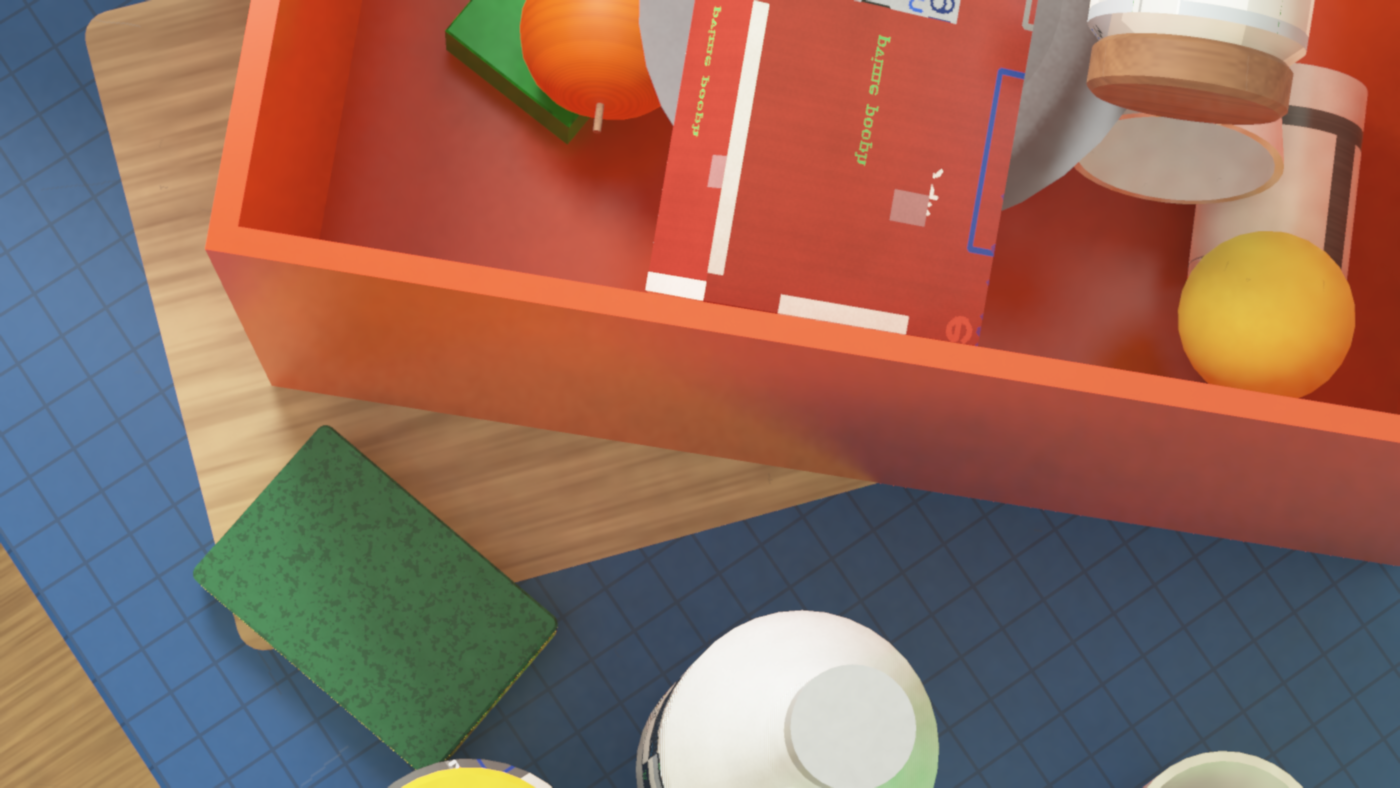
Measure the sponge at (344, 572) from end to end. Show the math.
Real size ≈ 10.5 cm
Edge pixels: (257, 497), (496, 702)
Size in pixels = sqrt((496 - 257)^2 + (702 - 497)^2) = 315 px
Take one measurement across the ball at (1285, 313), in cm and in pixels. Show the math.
Real size ≈ 5.5 cm
Edge pixels: (1181, 297), (1354, 325)
Size in pixels = sqrt((1354 - 1181)^2 + (325 - 297)^2) = 175 px
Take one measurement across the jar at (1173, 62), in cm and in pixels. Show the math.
Real size ≈ 6.0 cm
Edge pixels: (1090, 62), (1294, 62)
Size in pixels = 1294 - 1090 = 204 px
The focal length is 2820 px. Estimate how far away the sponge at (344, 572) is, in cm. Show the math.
Depth = focal length * real size / size in pixels = 2820 * 10.5 / 315 = 94.0 cm
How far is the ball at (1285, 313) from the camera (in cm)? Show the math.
Depth = focal length * real size / size in pixels = 2820 * 5.5 / 175 = 88.6 cm
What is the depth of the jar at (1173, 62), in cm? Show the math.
Depth = focal length * real size / size in pixels = 2820 * 6.0 / 204 = 82.9 cm
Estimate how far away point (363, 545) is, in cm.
94.2
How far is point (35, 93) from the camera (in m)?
0.987
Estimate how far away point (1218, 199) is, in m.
0.957
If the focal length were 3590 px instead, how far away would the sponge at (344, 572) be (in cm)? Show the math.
Depth = focal length * real size / size in pixels = 3590 * 10.5 / 315 = 119.7 cm
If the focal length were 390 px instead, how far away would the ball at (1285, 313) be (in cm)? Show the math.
Depth = focal length * real size / size in pixels = 390 * 5.5 / 175 = 12.3 cm
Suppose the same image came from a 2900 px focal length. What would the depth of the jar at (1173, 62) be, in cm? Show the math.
Depth = focal length * real size / size in pixels = 2900 * 6.0 / 204 = 85.3 cm
